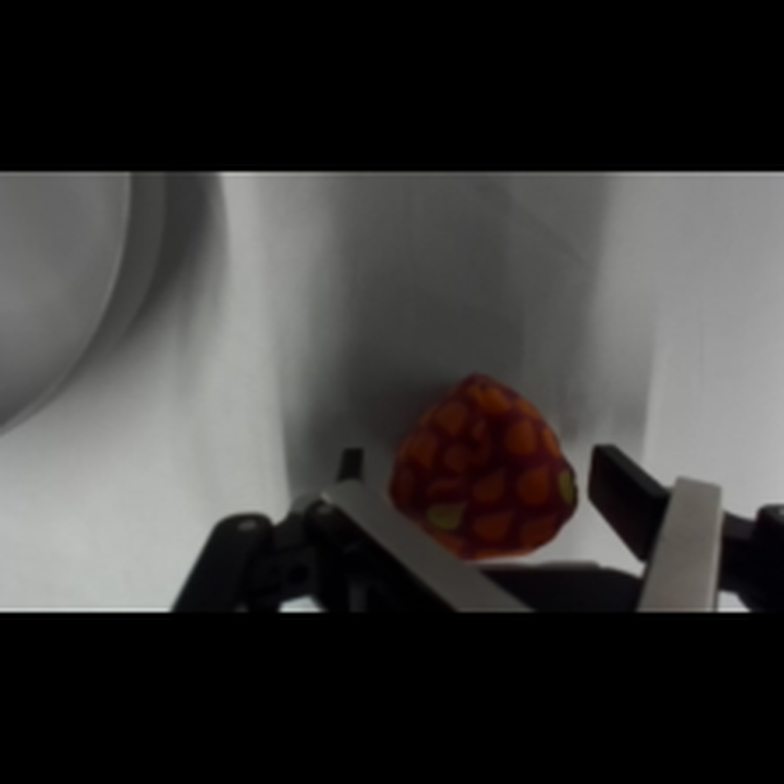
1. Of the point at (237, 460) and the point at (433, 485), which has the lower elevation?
point at (237, 460)
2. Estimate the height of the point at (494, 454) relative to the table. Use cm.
4.6
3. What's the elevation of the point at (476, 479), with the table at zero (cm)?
4.8
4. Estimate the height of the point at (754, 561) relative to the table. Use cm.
8.6
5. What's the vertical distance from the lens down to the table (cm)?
17.1
